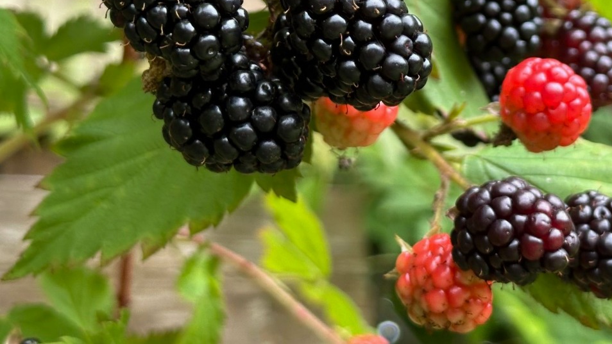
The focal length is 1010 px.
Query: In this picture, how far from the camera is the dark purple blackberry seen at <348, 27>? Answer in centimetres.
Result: ~13.2 centimetres
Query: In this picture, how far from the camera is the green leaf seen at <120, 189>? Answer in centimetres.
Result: ~18.0 centimetres
